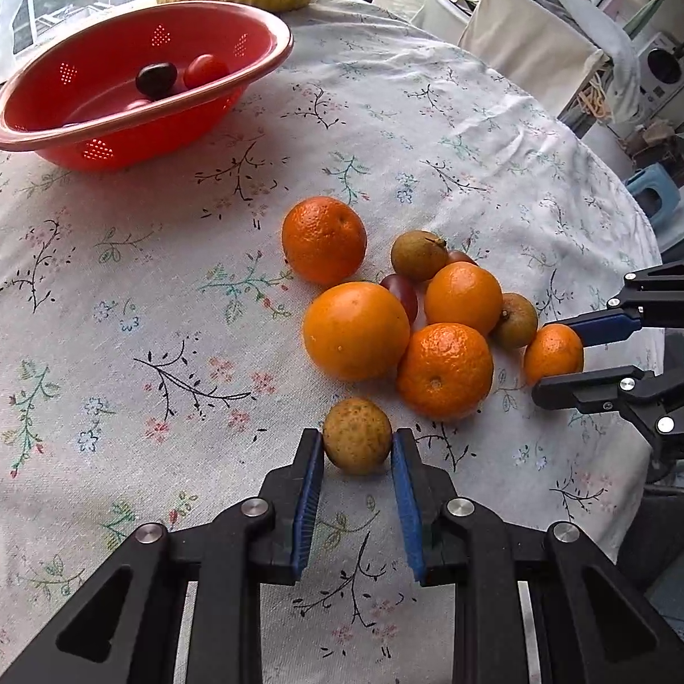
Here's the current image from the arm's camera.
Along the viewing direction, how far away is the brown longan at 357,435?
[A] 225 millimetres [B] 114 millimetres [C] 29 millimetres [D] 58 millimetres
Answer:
B
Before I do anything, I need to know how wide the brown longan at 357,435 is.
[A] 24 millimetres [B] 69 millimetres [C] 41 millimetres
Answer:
A
